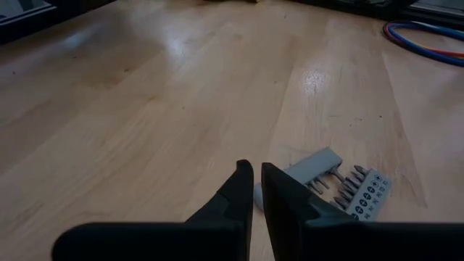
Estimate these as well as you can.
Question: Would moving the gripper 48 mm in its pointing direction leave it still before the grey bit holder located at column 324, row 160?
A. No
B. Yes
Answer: B

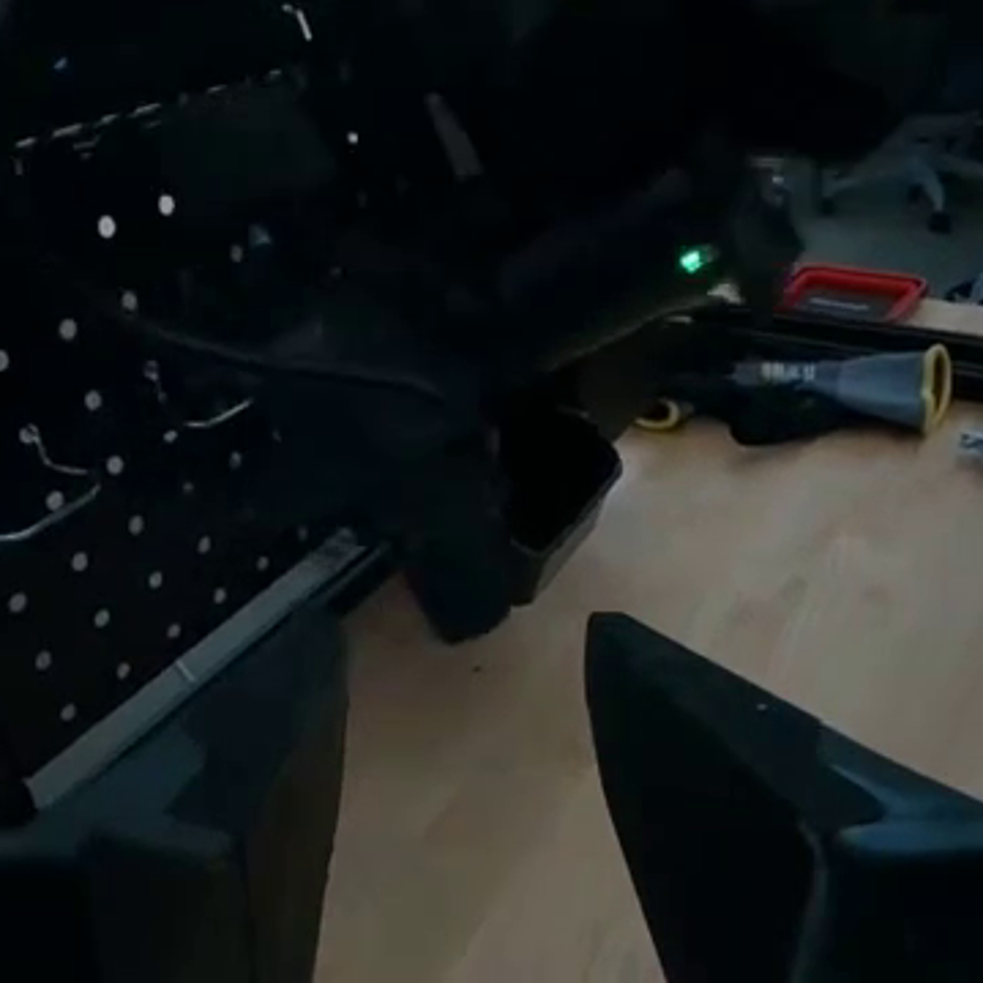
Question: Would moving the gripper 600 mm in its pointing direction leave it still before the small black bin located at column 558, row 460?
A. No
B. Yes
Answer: A

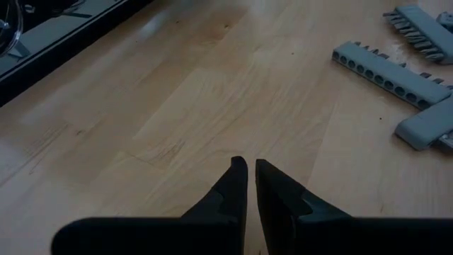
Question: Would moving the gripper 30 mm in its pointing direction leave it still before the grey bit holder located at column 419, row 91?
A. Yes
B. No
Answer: A

